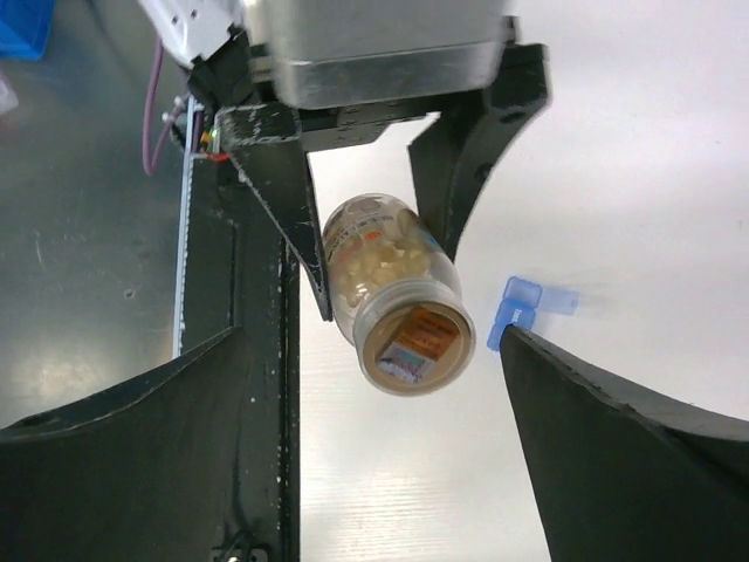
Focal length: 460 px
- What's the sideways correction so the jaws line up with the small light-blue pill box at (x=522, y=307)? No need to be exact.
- Right by 16 centimetres
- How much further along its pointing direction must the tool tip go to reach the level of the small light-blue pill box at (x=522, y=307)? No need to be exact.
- 22 centimetres
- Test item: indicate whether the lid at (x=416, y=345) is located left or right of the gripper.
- Right
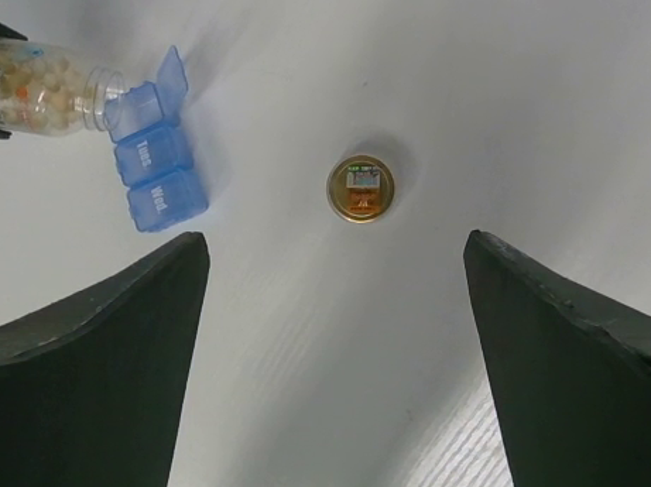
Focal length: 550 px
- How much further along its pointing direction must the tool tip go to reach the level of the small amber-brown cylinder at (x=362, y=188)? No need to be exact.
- 11 centimetres
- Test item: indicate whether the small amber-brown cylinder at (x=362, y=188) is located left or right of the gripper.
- Right
